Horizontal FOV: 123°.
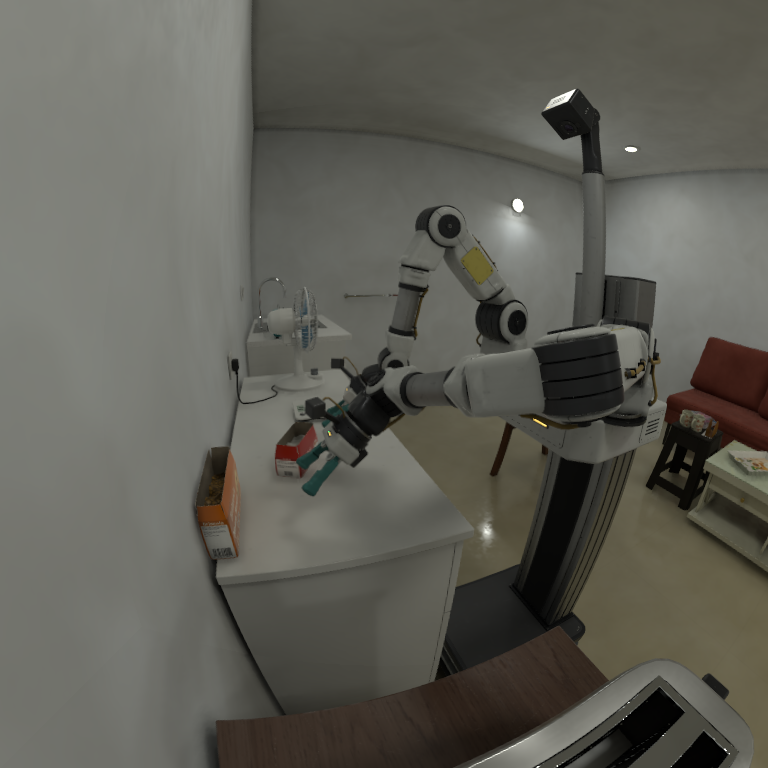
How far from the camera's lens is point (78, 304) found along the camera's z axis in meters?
0.199

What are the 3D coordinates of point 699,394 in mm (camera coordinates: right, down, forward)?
(2893, 96, 2393)

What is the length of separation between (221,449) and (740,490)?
2421 millimetres

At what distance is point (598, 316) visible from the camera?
0.664 metres

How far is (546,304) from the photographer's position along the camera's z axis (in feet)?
13.093

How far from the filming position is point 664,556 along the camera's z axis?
1323 mm

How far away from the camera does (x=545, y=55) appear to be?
51.63 inches

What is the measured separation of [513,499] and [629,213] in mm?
3656

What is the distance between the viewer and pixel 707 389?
2.374 m

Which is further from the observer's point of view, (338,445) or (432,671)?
(432,671)

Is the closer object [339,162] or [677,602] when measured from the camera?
[677,602]

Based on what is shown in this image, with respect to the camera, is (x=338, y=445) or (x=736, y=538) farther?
(x=736, y=538)

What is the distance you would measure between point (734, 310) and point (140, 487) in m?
4.151

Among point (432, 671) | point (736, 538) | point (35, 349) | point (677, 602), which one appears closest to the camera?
point (35, 349)

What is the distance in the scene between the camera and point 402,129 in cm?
275.2

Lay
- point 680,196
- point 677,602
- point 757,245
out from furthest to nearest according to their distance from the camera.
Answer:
point 680,196, point 757,245, point 677,602

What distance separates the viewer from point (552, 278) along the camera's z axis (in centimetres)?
391.8

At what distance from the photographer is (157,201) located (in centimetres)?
37.2

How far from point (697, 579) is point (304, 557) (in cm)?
191.3

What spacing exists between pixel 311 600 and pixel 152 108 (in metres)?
0.794

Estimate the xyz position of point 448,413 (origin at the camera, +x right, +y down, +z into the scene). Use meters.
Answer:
(0.609, 0.279, 3.344)

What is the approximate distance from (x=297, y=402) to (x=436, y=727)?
1.053 m

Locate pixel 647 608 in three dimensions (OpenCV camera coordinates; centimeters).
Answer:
(116.0, 98.8, 105.6)
